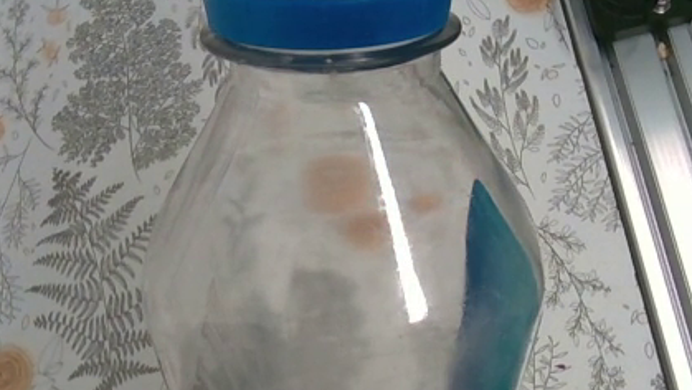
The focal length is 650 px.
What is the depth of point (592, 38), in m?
0.370
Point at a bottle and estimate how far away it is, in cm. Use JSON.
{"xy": [346, 319], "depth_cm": 7.4}
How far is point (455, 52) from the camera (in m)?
0.385
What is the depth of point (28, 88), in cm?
44.6
